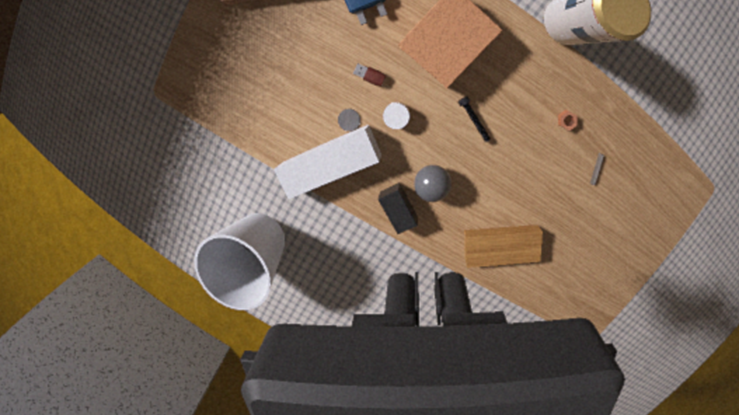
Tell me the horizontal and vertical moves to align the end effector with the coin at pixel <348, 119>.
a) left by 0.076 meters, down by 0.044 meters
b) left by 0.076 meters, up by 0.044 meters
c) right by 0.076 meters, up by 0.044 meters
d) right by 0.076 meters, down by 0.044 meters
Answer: b) left by 0.076 meters, up by 0.044 meters
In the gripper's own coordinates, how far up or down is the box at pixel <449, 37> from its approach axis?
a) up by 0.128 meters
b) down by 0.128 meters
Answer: a) up by 0.128 meters
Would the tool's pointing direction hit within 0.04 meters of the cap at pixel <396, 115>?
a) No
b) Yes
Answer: a) No
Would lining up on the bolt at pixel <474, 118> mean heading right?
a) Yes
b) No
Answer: a) Yes
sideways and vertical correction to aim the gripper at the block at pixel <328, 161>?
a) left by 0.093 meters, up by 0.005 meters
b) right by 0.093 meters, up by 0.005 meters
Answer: a) left by 0.093 meters, up by 0.005 meters
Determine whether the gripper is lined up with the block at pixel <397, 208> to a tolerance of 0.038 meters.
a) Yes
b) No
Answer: b) No
